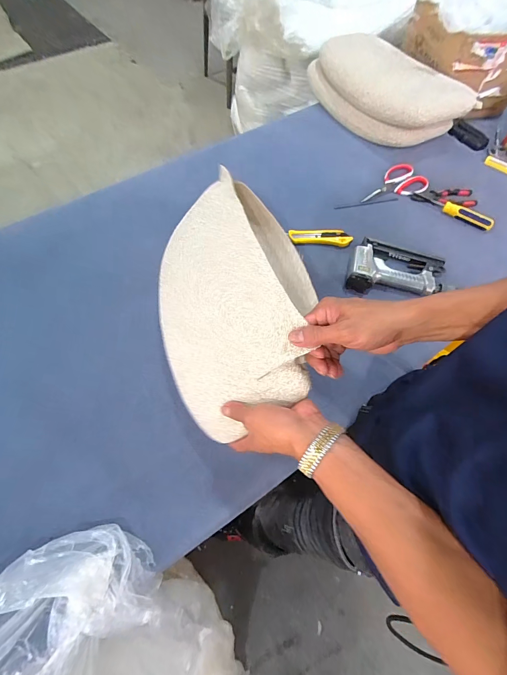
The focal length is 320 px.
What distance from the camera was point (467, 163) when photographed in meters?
0.85

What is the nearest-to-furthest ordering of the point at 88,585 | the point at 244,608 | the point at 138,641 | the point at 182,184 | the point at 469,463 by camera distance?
the point at 469,463, the point at 88,585, the point at 138,641, the point at 182,184, the point at 244,608

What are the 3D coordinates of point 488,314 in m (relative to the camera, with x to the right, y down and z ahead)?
(0.235, -0.023, 0.317)

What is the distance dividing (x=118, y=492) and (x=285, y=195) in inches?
28.62

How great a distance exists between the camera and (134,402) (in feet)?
1.76

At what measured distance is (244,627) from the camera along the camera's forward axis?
984 millimetres

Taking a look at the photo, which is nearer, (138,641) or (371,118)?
(138,641)

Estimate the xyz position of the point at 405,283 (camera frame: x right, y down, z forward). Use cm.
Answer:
(31.1, -11.1, 65.3)

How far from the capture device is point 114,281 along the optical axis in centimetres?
65.2

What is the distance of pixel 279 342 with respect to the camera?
0.38 m

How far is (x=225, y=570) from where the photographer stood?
3.376 ft

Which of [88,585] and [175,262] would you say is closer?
[88,585]

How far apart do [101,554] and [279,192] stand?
80.1 cm

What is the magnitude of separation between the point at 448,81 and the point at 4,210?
2.02m

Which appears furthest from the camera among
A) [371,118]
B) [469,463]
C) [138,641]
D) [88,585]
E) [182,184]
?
[371,118]

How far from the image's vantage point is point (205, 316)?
46.6 cm

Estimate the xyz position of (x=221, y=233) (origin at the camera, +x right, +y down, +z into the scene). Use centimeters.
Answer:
(-4.9, -16.0, 48.9)

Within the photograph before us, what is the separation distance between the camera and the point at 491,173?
842 millimetres

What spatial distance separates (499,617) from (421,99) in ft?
3.15

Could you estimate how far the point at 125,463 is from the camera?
0.49 metres

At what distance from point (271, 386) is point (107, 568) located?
0.32 metres

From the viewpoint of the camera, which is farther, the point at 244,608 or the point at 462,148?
the point at 244,608

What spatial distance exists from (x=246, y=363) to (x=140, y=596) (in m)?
0.35
